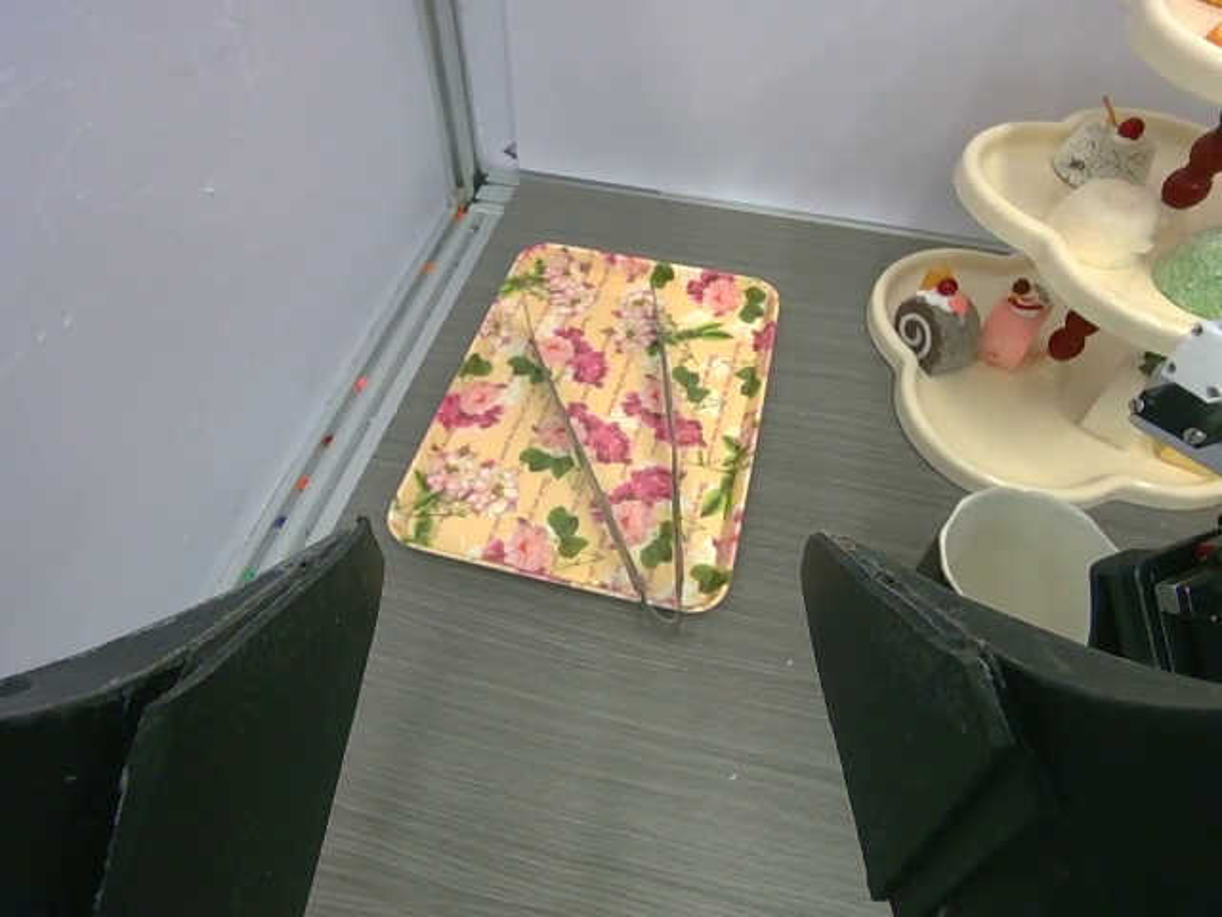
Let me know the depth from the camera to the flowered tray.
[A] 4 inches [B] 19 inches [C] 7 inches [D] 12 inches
B
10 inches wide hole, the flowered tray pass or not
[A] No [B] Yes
B
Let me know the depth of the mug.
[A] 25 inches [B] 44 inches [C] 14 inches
C
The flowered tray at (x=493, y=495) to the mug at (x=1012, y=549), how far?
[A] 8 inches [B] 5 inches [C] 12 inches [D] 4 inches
C
